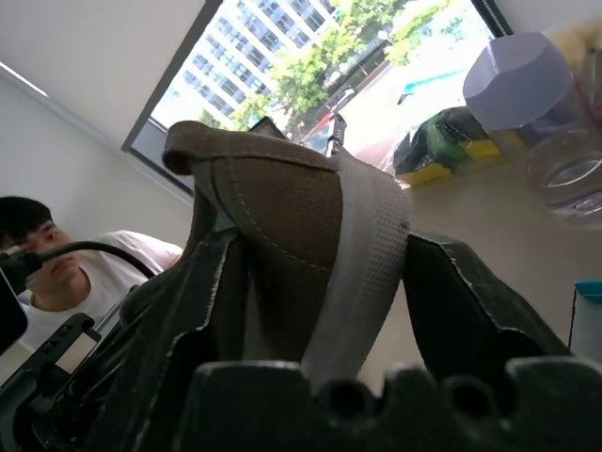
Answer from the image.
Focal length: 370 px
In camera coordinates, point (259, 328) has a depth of 3.8 in.
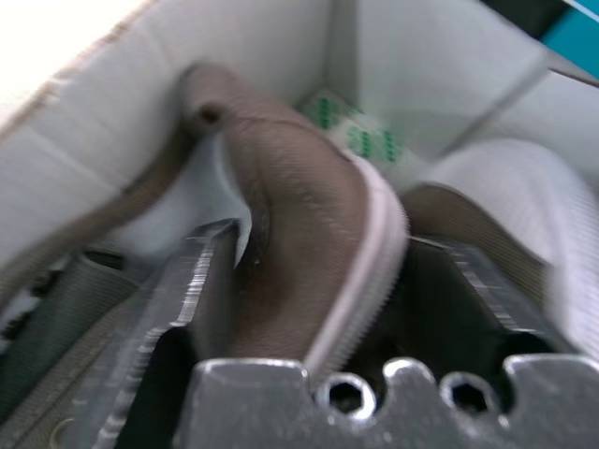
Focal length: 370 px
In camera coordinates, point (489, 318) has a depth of 2.5 in.
